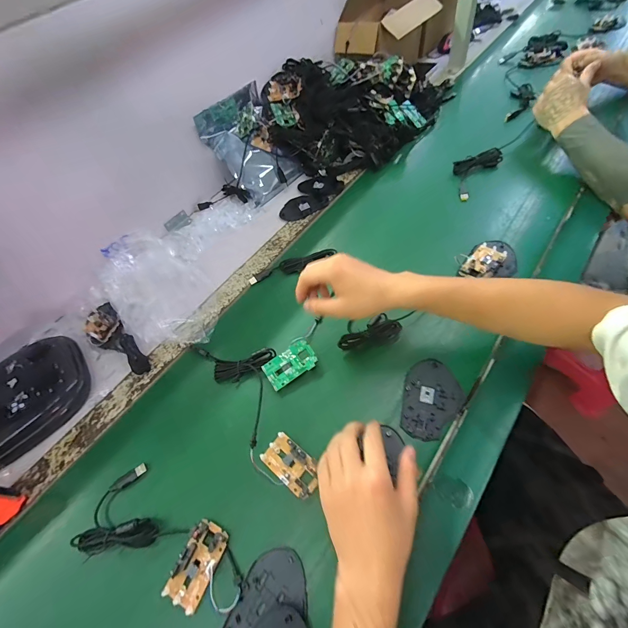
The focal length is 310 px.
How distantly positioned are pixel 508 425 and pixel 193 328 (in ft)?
1.66

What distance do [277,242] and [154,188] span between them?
47.3 cm

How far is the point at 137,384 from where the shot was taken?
0.52 metres

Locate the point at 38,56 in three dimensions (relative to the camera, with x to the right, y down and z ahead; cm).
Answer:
(-54.3, -50.6, 61.4)

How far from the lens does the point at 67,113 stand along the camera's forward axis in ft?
2.23

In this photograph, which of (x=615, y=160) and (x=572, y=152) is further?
(x=572, y=152)

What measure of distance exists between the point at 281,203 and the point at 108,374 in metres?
0.49

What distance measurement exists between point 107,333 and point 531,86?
115.9cm

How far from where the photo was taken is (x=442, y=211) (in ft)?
2.38

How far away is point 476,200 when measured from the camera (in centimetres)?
67.4

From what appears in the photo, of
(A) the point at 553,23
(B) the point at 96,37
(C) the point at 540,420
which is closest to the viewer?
(C) the point at 540,420

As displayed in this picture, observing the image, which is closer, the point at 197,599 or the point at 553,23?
the point at 197,599

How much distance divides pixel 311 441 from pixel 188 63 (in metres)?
0.96

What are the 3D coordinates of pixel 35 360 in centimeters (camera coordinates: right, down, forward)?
(-47.0, 7.8, 52.7)

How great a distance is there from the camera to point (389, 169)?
0.78 m

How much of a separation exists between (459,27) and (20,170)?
1194 millimetres

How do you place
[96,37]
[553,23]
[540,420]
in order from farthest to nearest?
1. [553,23]
2. [96,37]
3. [540,420]

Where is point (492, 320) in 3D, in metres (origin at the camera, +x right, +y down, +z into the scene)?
(0.220, 0.008, 0.385)

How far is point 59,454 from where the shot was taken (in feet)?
1.54

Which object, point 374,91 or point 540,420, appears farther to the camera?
point 374,91

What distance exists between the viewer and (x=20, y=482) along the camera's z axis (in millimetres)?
449

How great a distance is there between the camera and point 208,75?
834 mm

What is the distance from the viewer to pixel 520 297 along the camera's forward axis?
358 millimetres
